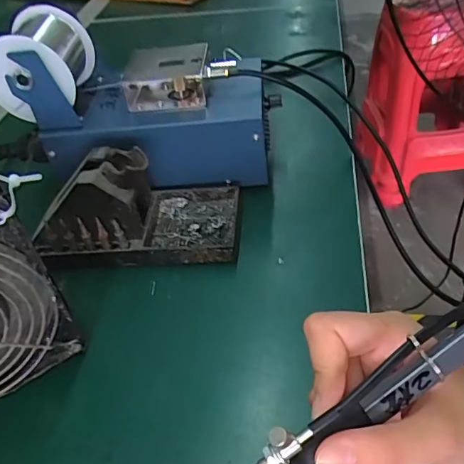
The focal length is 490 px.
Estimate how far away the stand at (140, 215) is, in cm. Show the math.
Edge pixels: (35, 232), (239, 231)
Real size ≈ 15.4 cm
Apparent size = √((239 − 35)² + (232 − 231)²) = 204 px
Distance = focal length × real size ÷ apparent size = 490 × 15.4 ÷ 204 = 37.0 cm
